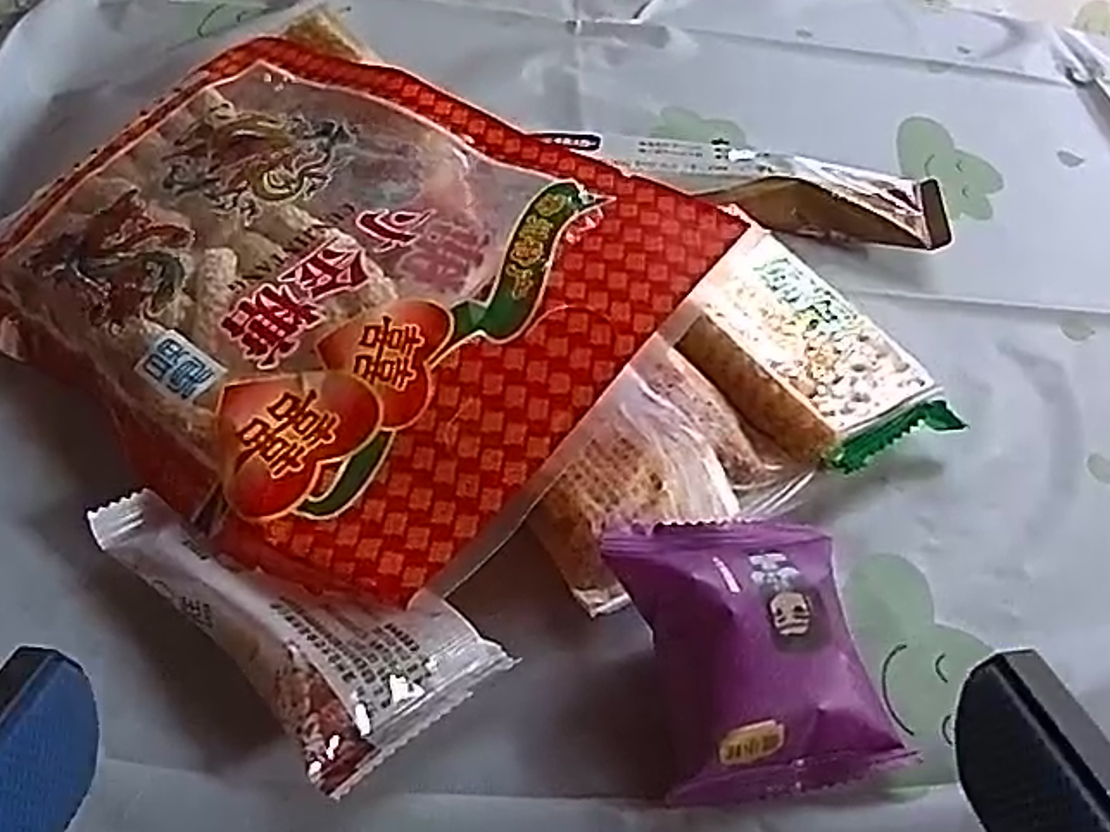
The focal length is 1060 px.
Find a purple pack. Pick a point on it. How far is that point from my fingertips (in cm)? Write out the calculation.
Where the fingertips would meet: at (532, 635), depth ≈ 12.9 cm
Purple pack: at (765, 658), depth ≈ 19.9 cm
Forward = object depth − fingertip depth = 19.9 − 12.9 = 7.0 cm
Right of the fingertips ≈ 4.6 cm
Down from the fingertips ≈ 2.5 cm
Total distance = √(forward² + right² + down²) = √(7.0² + 4.6² + 2.5²) = 8.7 cm
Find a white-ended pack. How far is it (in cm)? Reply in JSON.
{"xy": [308, 658], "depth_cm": 19.9}
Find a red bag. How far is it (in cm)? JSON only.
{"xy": [342, 330], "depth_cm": 24.5}
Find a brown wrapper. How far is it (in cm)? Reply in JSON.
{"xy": [843, 192], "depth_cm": 34.4}
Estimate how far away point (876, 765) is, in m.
0.203
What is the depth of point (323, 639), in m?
0.204
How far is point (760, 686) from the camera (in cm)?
19.6
